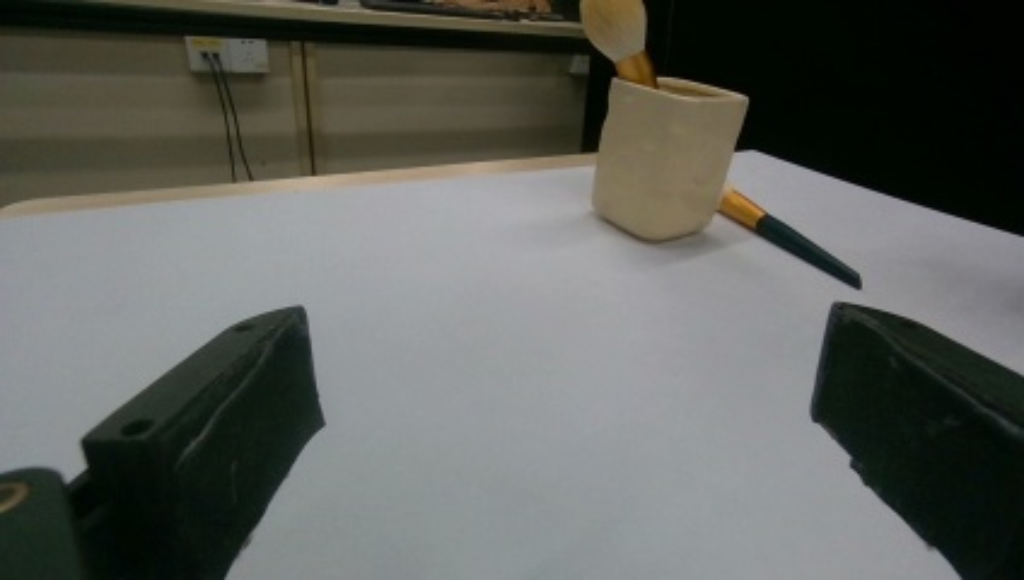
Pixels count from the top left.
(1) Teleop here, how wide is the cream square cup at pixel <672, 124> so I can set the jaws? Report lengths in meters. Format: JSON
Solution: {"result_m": 0.098}
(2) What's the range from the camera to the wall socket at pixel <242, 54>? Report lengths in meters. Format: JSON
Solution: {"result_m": 1.262}
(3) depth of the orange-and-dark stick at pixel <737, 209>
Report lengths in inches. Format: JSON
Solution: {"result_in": 18.1}
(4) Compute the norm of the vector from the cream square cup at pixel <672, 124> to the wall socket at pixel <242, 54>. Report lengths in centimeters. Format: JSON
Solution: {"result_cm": 127.1}
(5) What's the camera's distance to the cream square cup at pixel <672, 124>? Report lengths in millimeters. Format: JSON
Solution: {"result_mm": 357}
